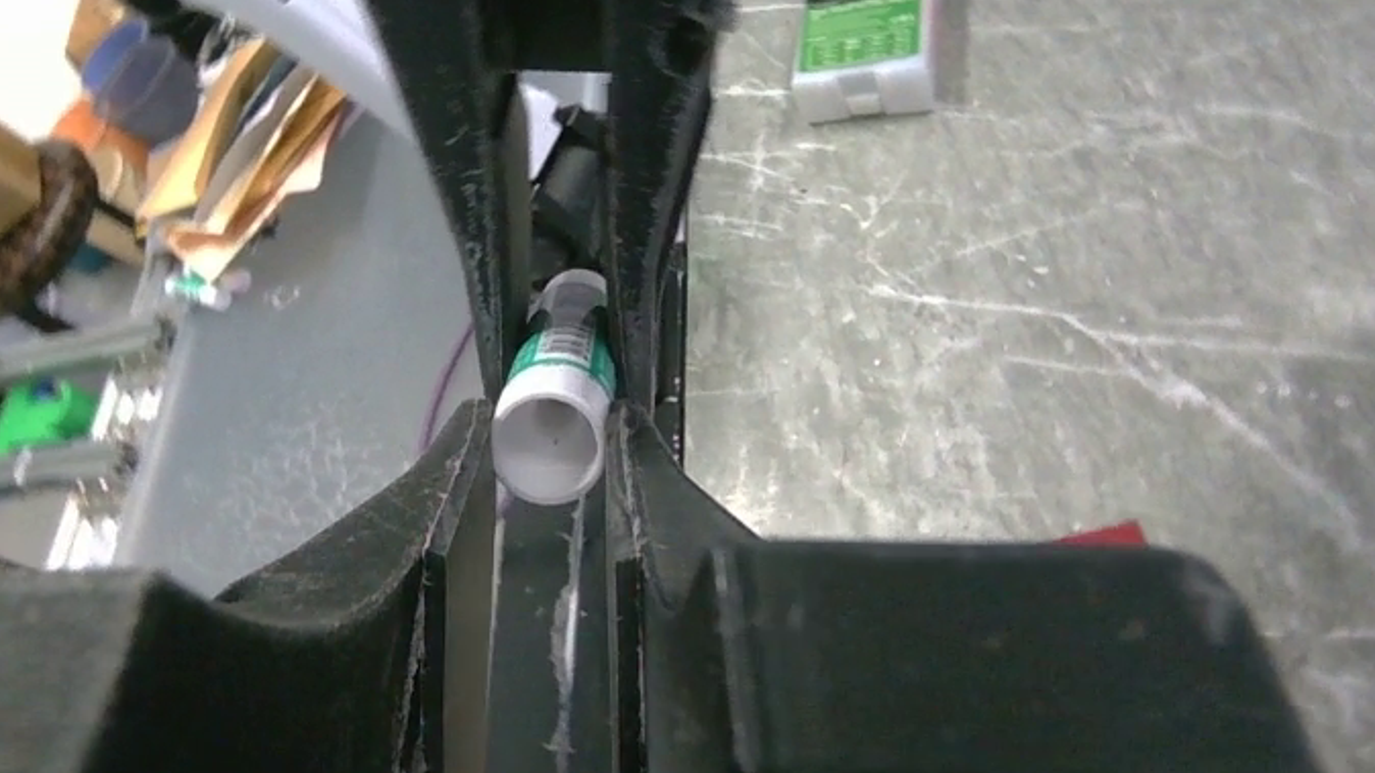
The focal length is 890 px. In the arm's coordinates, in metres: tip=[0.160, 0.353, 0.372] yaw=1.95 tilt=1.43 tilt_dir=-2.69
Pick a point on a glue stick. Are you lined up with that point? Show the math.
Glue stick: at (551, 410)
Where the gripper would land if it went straight down: (561, 421)
Error right in the picture ~ 0.005 m
Error up in the picture ~ -0.004 m
Picture right, in the arm's axes = (cos(yaw), sin(yaw)) = (cos(1.95), sin(1.95)) = (-0.370, 0.929)
Picture up, in the arm's axes = (-sin(yaw), cos(yaw)) = (-0.929, -0.370)
Move = error right * picture right + error up * picture up = 0.005 * (-0.370, 0.929) + (-0.004) * (-0.929, -0.370) = (0.002, 0.006) m
New position = tip + move = (0.160, 0.353) + (0.002, 0.006) = (0.162, 0.359) m
Distance to move = sqrt(0.002**2 + 0.006**2) = 0.006 m
Lined up (within 0.02 m)? 0.006 < 0.02, so yes
